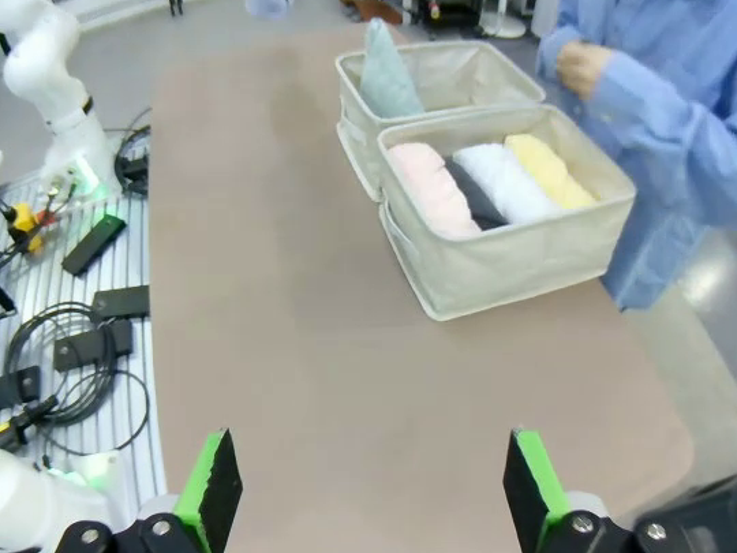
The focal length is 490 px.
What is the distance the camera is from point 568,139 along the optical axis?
2.141 feet

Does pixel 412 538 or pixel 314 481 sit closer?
pixel 412 538

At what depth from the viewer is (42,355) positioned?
2.423ft

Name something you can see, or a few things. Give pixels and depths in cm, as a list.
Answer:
- dark grey towel [470,189]: 64.8 cm
- pale pink towel [433,190]: 59.3 cm

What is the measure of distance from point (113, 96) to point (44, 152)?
0.59 metres

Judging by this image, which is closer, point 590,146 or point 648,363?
point 648,363

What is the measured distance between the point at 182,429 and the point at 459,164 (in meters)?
0.50

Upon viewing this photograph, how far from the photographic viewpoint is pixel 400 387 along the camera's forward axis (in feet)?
1.81

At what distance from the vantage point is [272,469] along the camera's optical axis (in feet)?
1.61

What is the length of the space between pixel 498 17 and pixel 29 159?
10.242ft

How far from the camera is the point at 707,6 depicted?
44.7 cm

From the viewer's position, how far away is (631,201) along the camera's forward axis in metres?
0.54

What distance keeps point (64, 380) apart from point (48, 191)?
0.46m

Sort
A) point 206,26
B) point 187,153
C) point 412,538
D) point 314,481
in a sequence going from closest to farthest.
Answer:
point 412,538 < point 314,481 < point 187,153 < point 206,26

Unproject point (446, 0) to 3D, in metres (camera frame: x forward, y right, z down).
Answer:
(2.956, 0.526, -1.855)

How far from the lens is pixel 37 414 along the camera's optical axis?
0.64 meters

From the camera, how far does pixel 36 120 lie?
266.6cm

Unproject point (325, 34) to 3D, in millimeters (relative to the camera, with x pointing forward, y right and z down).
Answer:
(1124, -103, -596)
